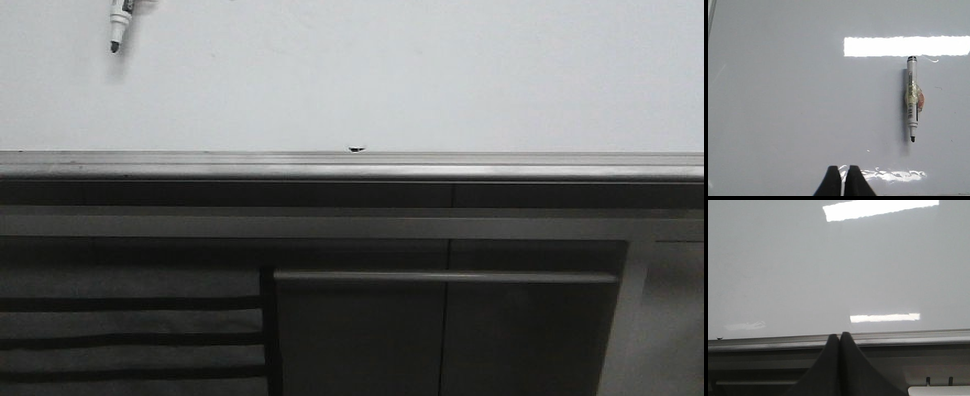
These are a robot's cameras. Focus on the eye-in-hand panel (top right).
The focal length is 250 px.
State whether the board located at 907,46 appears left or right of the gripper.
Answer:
right
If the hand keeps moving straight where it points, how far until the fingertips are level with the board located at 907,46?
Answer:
roughly 13.7 in
